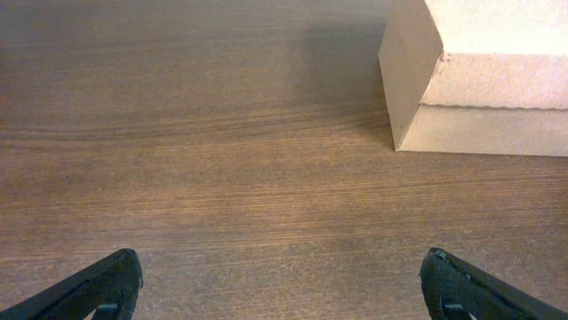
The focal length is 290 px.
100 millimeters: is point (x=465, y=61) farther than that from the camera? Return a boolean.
true
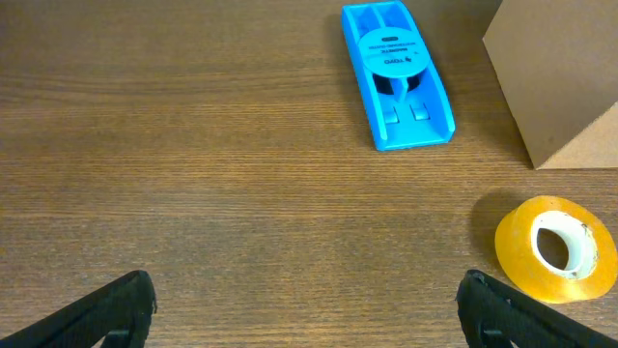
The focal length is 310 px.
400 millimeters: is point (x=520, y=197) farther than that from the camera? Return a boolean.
false
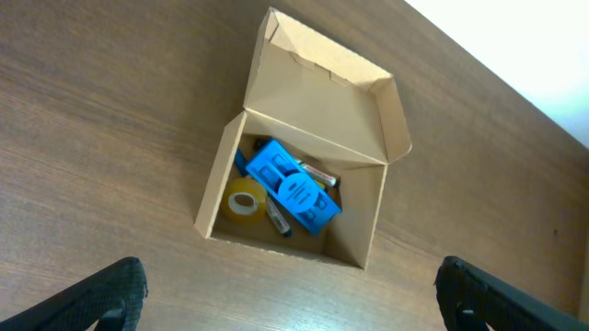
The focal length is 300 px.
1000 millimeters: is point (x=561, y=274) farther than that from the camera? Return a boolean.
false
